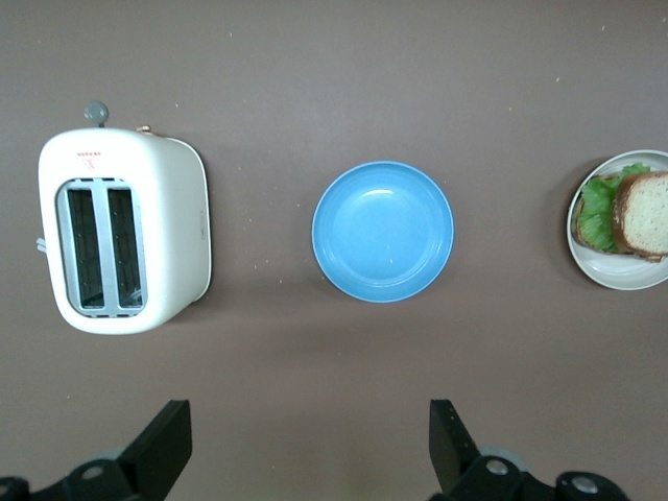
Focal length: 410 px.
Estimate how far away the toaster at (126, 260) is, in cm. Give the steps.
True span: about 21.6 cm
Edges: (121, 130), (129, 333)
Span in pixels = sqrt((129 - 121)^2 + (333 - 130)^2) = 203 px
Depth = focal length * true span / span in pixels = 410 * 21.6 / 203 = 43.6 cm
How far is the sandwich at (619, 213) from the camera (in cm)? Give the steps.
True span: about 11.2 cm
Edges: (619, 172), (619, 254)
Span in pixels = 254 - 172 = 82 px
Depth = focal length * true span / span in pixels = 410 * 11.2 / 82 = 56.0 cm
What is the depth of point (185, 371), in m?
0.62
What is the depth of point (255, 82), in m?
0.55
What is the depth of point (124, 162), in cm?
40.9
